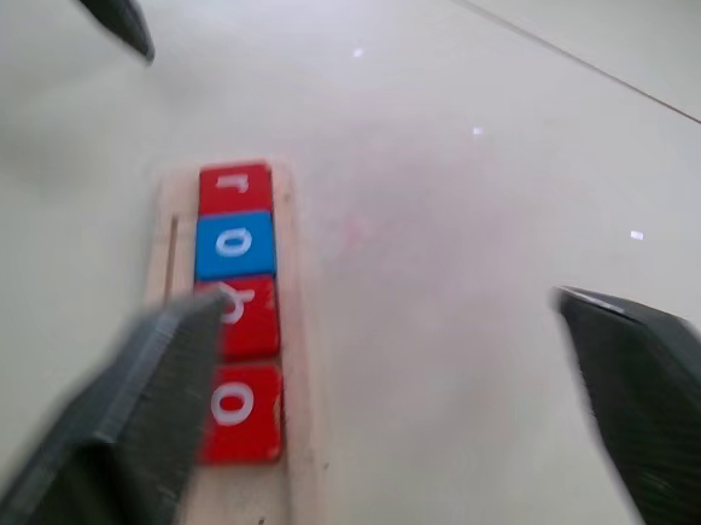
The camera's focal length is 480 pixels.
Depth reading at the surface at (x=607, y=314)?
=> The depth is 8.2 centimeters.
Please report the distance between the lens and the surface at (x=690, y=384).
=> Approximately 6.3 centimeters.
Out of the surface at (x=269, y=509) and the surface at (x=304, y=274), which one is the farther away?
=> The surface at (x=304, y=274) is the more distant one.
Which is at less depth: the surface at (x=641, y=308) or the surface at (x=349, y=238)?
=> Going with the surface at (x=641, y=308).
